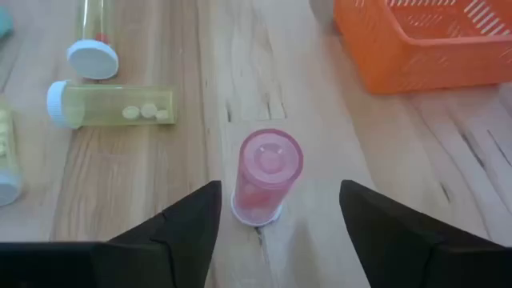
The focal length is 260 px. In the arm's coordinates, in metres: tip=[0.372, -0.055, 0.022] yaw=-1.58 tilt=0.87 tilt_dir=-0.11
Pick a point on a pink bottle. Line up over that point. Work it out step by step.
Pink bottle: pixel (266, 176)
Spot straight below the gripper: (281, 189)
Error right in the image ~ -0.010 m
Error up in the image ~ -0.002 m
Image right, in the arm's axes = (cos(yaw), sin(yaw)) = (cos(-1.58), sin(-1.58)) = (-0.009, -1.000)
Image up, in the arm's axes = (-sin(yaw), cos(yaw)) = (1.000, -0.009)
Move = error right * image right + error up * image up = -0.010 * (-0.009, -1.000) + (-0.002) * (1.000, -0.009) = (-0.002, 0.010) m
Goal = tip + move = (0.372, -0.055) + (-0.002, 0.010) = (0.370, -0.045) m
Length of the move = sqrt((-0.002)**2 + 0.010**2) = 0.010 m
Lined up to begin with (within 0.02 m)? 0.010 < 0.02, so yes
